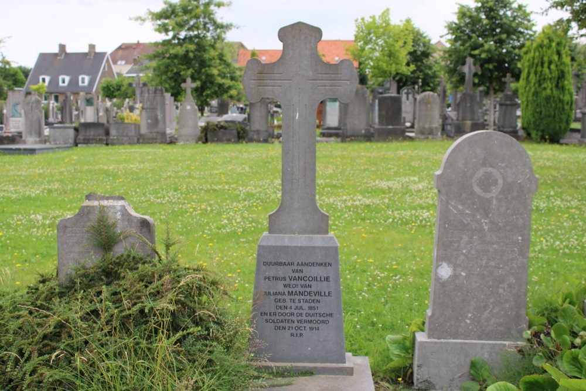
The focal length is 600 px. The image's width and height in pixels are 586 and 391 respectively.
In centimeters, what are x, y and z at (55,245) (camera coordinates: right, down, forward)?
(-314, 66, 792)

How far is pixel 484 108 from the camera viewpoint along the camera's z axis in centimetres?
4606

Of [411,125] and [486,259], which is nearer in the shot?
[486,259]

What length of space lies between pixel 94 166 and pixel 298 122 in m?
13.3

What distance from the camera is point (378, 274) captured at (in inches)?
268

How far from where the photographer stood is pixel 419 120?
26.0m

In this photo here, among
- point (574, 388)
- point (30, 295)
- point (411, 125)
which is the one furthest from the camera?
point (411, 125)

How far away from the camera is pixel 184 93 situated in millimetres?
44000

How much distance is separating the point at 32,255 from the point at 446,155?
5.42 metres

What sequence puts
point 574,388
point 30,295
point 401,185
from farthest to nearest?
point 401,185 > point 30,295 > point 574,388

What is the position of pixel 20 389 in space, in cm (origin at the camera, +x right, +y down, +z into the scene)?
(-159, 113, 350)

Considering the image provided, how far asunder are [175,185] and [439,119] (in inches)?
771

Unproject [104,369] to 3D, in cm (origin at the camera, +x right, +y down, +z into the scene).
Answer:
(-110, 101, 349)

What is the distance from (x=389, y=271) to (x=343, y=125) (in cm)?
1894

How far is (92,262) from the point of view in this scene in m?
4.56

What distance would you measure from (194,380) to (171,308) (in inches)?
18.2

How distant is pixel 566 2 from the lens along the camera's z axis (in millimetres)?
13469

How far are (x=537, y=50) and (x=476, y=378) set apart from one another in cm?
2417

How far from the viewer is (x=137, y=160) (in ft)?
59.8

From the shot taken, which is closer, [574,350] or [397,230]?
[574,350]

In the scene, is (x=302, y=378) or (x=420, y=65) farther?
(x=420, y=65)

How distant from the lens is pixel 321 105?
3759cm

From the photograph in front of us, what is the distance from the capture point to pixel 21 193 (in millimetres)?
11969
